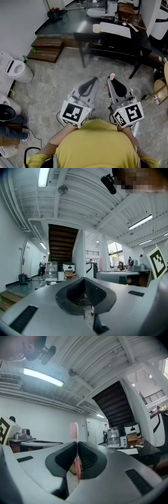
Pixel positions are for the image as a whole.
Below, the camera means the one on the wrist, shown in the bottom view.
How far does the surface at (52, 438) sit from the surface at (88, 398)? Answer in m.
About 2.302 metres
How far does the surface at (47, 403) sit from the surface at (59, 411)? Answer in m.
About 0.657 metres
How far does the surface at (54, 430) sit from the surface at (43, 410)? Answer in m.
About 1.066 metres
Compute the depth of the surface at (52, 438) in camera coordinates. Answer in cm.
About 178.1 centimetres
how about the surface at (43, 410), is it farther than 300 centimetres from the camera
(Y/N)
N
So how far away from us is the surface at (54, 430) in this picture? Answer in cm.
About 195.4 centimetres
